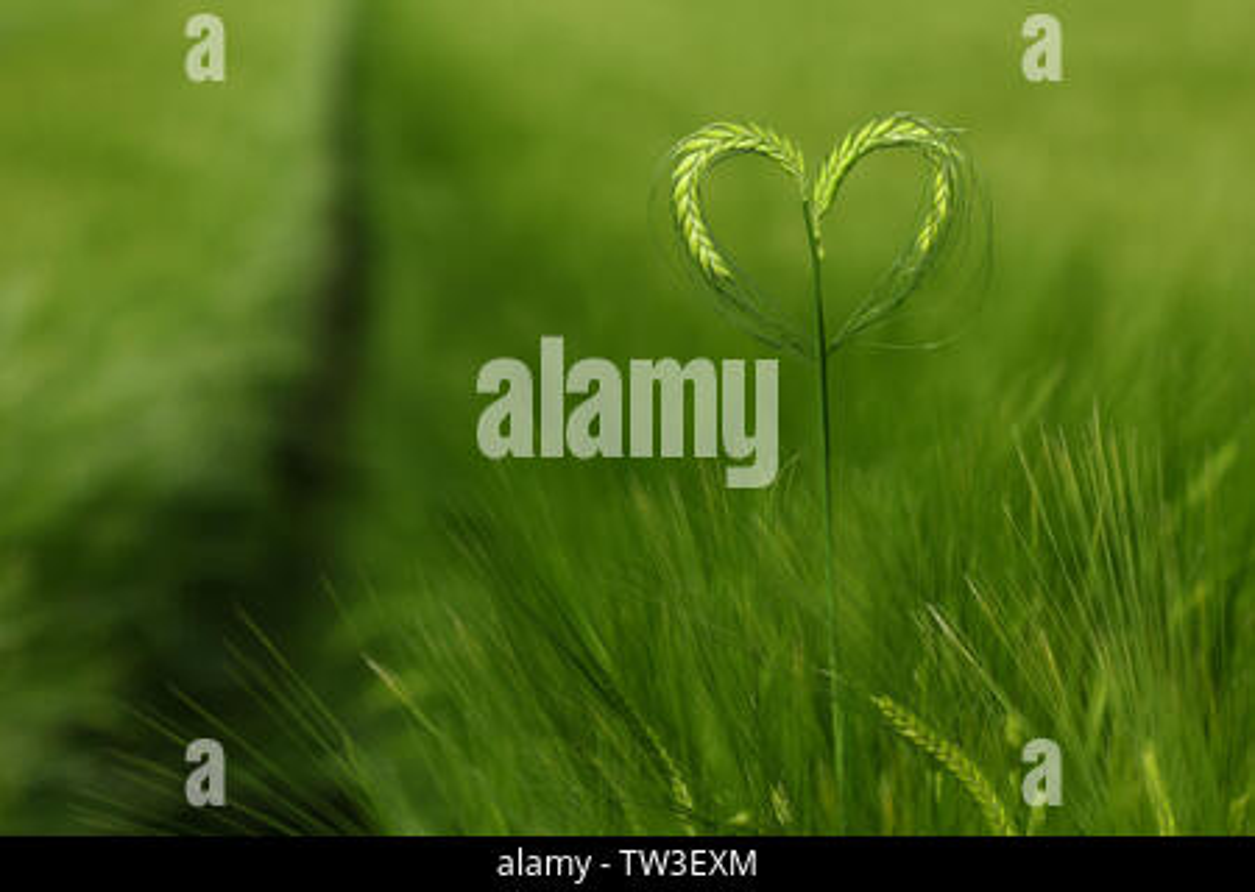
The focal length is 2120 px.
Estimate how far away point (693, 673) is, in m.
0.969
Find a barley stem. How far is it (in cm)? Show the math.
Position in the image: (826, 466)
Endpoints: (810, 204), (838, 779)
Size in pixels = √((838 - 810)² + (779 - 204)²) = 576 px
Physical size ≈ 24.0 cm
Distance from the camera = focal length · physical size / size in pixels = 2120 · 24.0 / 576 = 88.3 cm
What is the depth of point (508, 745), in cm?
100.1
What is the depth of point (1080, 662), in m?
0.926
